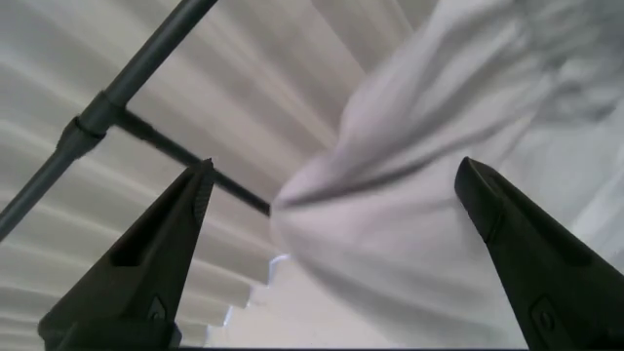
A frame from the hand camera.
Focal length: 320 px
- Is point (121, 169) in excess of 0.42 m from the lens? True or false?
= true
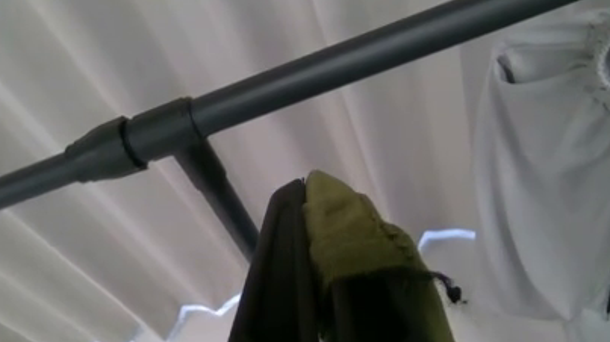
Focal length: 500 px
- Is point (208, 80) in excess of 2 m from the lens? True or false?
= false
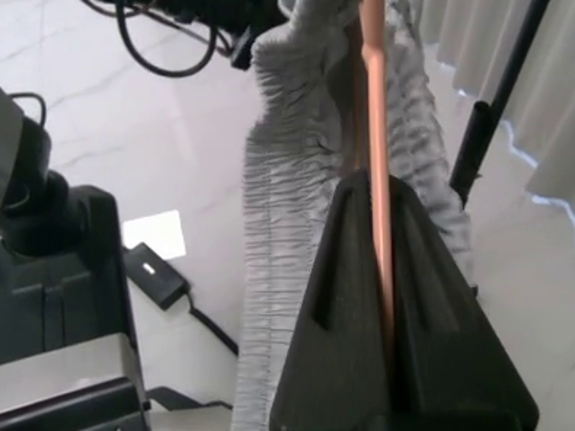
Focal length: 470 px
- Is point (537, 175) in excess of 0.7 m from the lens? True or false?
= true
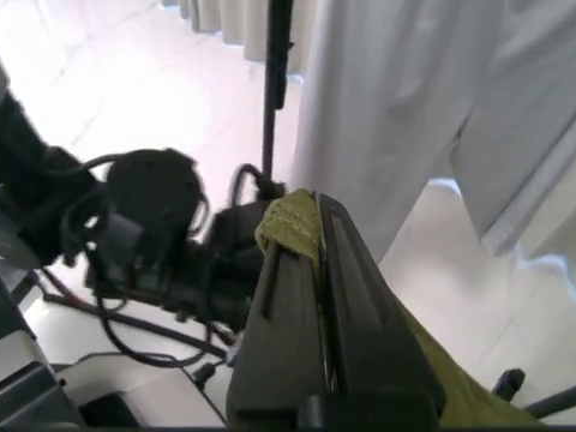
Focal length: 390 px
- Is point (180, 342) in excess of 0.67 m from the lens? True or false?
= true
